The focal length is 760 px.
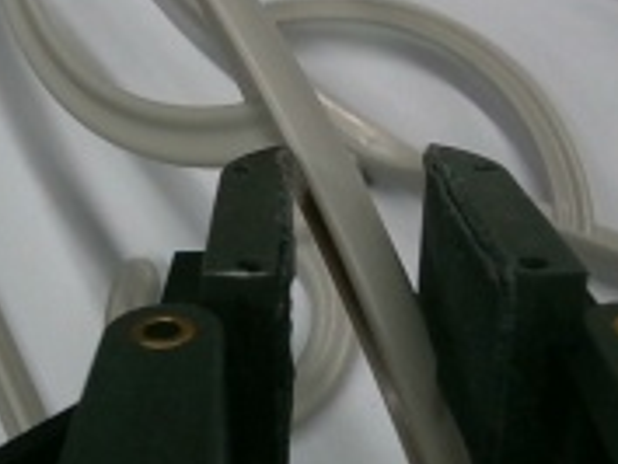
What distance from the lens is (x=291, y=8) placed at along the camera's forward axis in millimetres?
228

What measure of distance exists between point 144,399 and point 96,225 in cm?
15.3

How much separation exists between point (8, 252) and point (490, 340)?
6.44 inches

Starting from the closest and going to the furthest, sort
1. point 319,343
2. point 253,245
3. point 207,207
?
point 253,245 < point 319,343 < point 207,207

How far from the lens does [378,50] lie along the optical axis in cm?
22.3

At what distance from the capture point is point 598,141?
0.20m

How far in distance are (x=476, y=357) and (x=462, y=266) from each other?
0.034 feet

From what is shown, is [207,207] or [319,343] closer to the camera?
[319,343]

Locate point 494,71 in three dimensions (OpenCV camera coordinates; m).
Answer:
(0.051, -0.045, 0.207)

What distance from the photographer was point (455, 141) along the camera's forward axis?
0.21 m

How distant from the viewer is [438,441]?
9.8 centimetres

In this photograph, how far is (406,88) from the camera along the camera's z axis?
217 millimetres

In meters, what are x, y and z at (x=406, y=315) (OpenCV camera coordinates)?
(0.013, 0.011, 0.105)

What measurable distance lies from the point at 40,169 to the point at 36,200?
1.0 cm

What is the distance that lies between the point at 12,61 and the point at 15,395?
0.352 feet

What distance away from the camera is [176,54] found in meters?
0.23

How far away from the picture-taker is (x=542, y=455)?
82 mm

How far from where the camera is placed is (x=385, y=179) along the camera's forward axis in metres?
0.21

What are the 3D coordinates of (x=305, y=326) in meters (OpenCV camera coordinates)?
(-0.001, 0.023, 0.192)

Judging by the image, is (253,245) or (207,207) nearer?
(253,245)

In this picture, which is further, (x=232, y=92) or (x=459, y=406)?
(x=232, y=92)

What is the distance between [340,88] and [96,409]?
0.17 m

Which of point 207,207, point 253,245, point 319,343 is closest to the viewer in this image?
point 253,245
